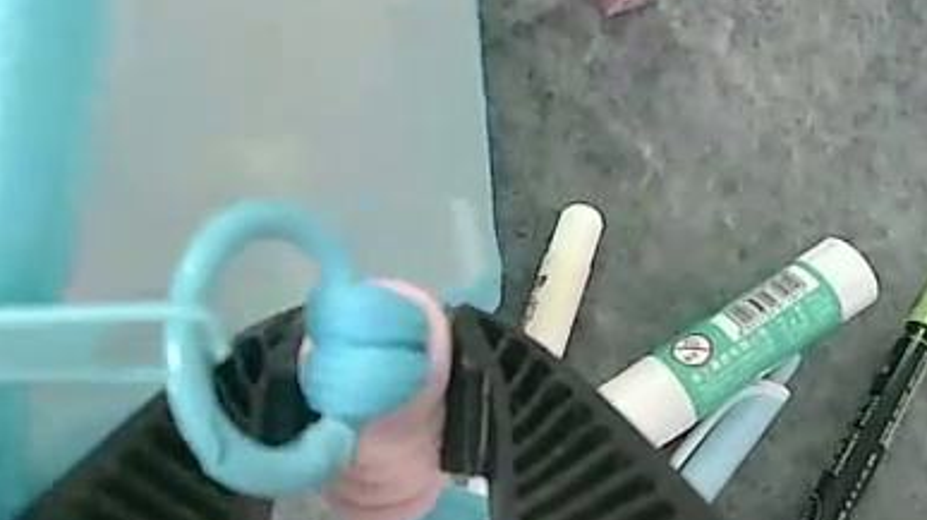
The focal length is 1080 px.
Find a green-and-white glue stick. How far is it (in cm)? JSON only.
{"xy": [693, 375], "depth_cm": 26.1}
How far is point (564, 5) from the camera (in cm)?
28.4
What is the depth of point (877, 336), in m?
0.290
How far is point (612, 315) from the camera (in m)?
0.276
